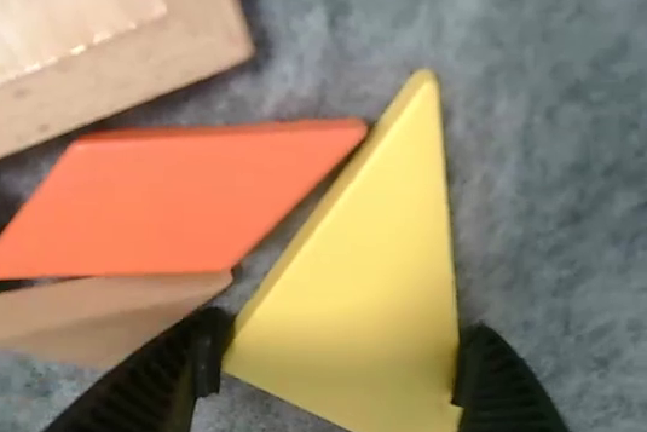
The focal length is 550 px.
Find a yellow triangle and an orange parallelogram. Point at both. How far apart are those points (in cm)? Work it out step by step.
Yellow triangle: pixel (369, 280), depth ≈ 10.2 cm
Orange parallelogram: pixel (165, 200), depth ≈ 9.2 cm
Offset in the image plane ≈ 3.9 cm
Depth offset = 10.2 − 9.2 = 1.0 cm
Straight-line distance = √(offset in the image plane² + depth offset²) = √(3.9² + 1.0²) = 4.0 cm
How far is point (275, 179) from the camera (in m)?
0.091
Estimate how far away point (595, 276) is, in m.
0.109
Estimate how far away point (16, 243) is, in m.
0.095
